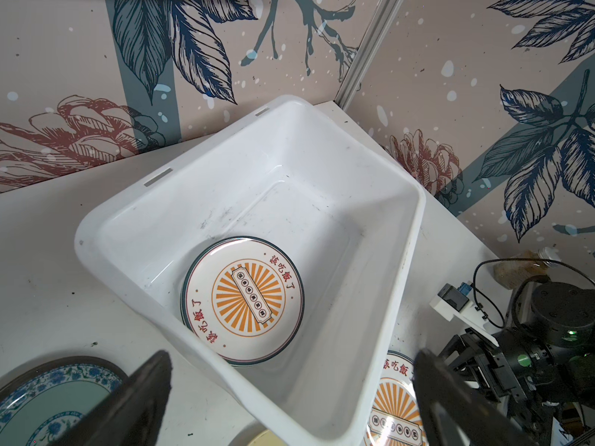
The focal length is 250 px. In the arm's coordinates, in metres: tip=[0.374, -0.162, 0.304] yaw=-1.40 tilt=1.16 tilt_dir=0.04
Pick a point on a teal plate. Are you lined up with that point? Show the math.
Teal plate: pixel (41, 404)
Where the gripper would land, going straight down: (236, 399)
Error right in the image ≈ -0.185 m
Error up in the image ≈ 0.003 m
Image right, in the arm's axes = (cos(yaw), sin(yaw)) = (cos(-1.40), sin(-1.40)) = (0.170, -0.985)
Image up, in the arm's axes = (-sin(yaw), cos(yaw)) = (0.985, 0.170)
Move = error right × image right + error up × image up = -0.185 × (0.170, -0.985) + 0.003 × (0.985, 0.170) = (-0.028, 0.183) m
Goal = tip + move = (0.374, -0.162) + (-0.028, 0.183) = (0.346, 0.021) m
Distance to move = √((-0.028)² + 0.183²) = 0.185 m
Lined up (within 0.02 m)? 0.185 ≥ 0.02, so no
